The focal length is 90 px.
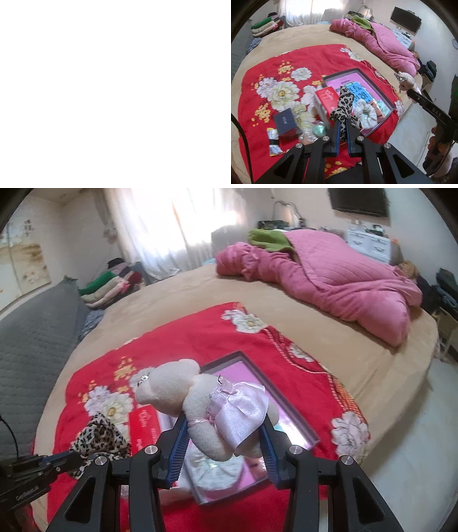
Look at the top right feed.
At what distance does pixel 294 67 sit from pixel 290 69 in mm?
25

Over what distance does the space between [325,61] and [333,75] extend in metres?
0.154

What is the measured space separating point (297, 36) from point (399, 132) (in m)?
1.673

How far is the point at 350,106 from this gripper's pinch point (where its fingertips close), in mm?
27

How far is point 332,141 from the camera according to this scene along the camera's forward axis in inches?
3.00

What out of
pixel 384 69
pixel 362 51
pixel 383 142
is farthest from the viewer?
pixel 362 51

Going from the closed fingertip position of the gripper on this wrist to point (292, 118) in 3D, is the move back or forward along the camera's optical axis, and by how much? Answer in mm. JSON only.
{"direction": "forward", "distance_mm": 96}

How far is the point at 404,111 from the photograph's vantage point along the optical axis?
1.505ft

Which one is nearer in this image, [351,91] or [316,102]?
[316,102]

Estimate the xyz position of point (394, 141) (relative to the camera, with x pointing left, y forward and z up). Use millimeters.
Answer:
(-580, 794, -485)

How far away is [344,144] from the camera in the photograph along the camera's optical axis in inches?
10.45

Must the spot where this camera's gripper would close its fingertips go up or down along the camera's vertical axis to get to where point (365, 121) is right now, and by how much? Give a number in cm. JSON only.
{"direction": "down", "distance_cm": 4.5}

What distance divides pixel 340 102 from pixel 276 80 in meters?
0.421

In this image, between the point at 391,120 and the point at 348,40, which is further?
the point at 348,40

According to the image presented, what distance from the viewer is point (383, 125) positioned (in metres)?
0.335

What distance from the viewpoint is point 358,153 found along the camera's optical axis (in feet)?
0.210

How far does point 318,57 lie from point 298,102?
33.5cm

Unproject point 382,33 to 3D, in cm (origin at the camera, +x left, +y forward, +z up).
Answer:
(-45.2, 72.6, 77.1)

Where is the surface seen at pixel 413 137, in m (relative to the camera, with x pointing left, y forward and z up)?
(-1.015, 0.861, -0.553)

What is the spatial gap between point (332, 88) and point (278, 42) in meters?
0.898

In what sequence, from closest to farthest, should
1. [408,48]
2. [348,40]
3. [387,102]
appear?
[387,102] → [348,40] → [408,48]

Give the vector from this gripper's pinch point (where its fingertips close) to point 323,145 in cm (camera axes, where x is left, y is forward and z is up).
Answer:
(1.8, -6.3, -0.6)

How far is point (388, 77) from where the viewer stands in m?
0.549

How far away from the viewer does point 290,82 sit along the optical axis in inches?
14.24

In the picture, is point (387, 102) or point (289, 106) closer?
point (289, 106)

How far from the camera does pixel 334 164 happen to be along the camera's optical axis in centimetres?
22.0

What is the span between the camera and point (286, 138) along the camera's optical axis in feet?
0.746
